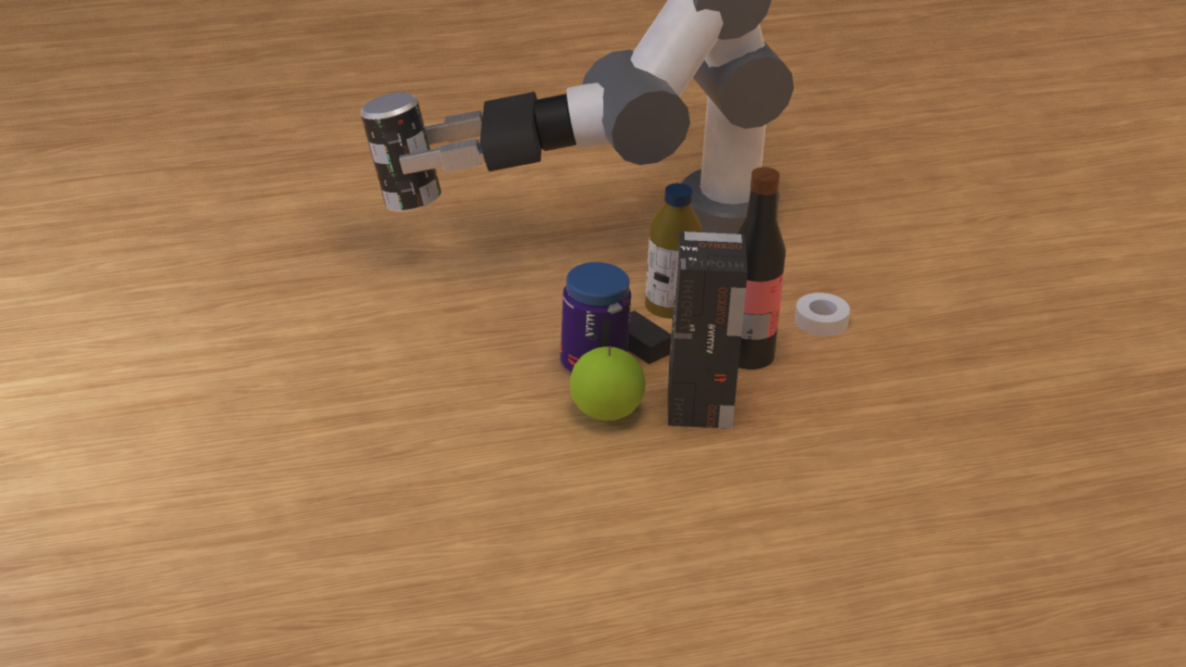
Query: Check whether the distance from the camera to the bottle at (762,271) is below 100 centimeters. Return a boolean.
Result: False
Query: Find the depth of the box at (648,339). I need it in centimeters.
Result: 256
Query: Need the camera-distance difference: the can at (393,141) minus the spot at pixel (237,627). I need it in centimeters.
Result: 41
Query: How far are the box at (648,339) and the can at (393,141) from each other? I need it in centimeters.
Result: 36
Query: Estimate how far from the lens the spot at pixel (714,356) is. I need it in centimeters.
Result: 242
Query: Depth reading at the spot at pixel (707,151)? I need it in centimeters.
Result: 277
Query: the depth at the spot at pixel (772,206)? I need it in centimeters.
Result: 246
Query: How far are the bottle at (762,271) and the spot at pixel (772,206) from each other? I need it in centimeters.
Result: 7
